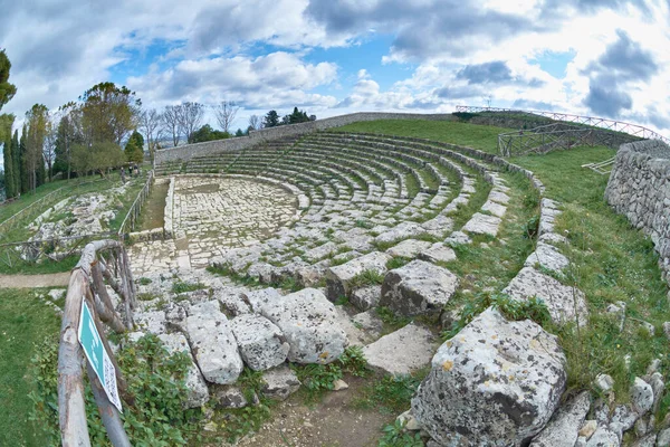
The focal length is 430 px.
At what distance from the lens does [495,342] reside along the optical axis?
3.08 metres

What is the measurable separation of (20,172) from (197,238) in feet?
85.4

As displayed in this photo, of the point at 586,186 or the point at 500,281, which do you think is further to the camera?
the point at 586,186

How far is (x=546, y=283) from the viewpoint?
4391 millimetres

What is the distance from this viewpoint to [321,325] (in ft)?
13.4

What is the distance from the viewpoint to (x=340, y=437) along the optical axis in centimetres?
335

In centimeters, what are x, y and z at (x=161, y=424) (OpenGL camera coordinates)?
(-126, -146, -311)

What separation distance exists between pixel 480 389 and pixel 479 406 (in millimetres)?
115

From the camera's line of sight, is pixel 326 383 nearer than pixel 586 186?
Yes

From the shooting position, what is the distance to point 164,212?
55.7 ft

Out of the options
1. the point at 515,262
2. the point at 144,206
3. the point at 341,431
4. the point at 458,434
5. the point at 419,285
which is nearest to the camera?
the point at 458,434

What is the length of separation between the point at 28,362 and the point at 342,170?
693 inches

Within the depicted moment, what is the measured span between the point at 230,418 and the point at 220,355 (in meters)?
0.51

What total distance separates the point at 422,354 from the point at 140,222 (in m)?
14.4

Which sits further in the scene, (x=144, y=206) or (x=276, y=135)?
(x=276, y=135)

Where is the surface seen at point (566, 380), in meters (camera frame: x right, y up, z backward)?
(1.61, -1.09, -2.97)

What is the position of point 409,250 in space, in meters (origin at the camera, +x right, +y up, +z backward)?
(1.18, -0.44, -6.80)

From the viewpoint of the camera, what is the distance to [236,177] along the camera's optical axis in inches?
979

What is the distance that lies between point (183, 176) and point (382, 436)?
85.3 feet

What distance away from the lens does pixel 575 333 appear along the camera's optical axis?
353 centimetres

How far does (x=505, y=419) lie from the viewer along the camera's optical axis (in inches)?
106

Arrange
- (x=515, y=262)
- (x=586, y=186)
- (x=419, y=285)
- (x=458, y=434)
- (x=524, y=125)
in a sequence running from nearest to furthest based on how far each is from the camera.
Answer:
(x=458, y=434) < (x=419, y=285) < (x=515, y=262) < (x=586, y=186) < (x=524, y=125)

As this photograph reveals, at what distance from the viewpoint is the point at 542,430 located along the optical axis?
280 cm
